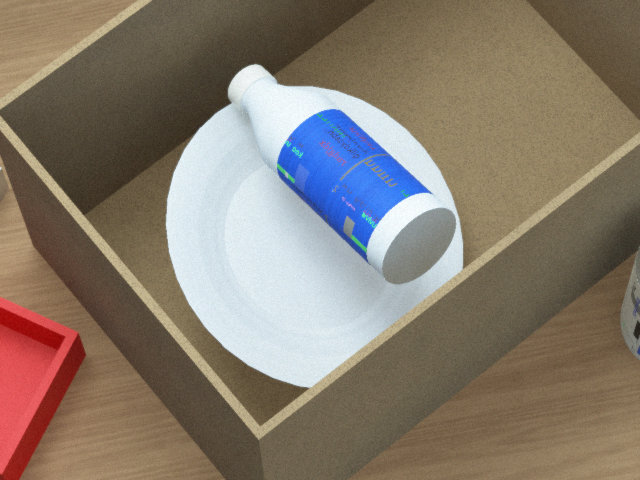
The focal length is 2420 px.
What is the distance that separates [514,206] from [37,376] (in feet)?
1.11

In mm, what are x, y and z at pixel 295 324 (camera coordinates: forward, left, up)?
(1539, 16, -54)

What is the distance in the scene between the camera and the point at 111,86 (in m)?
1.50

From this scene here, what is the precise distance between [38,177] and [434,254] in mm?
245

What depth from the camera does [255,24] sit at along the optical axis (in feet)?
5.17

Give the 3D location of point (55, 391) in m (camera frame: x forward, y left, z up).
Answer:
(1.561, 0.171, -0.098)

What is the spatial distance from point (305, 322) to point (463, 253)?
13.5cm

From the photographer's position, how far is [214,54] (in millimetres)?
1569

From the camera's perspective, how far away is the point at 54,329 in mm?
1555

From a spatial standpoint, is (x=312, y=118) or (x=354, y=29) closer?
(x=312, y=118)

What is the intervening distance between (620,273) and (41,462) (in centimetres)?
40.2

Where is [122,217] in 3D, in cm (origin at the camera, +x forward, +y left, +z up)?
(162.9, 13.3, 1.5)

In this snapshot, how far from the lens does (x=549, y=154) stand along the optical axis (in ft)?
5.38

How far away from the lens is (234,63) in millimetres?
1603

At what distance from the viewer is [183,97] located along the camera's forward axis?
1589mm

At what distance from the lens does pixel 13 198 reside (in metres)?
1.64

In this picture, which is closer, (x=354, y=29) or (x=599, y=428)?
(x=599, y=428)

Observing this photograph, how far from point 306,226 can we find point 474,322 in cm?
15.1

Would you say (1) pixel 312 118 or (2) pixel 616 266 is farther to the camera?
(2) pixel 616 266

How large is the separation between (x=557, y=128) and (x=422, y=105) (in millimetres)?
93

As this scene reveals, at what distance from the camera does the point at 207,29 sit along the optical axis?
1.53m
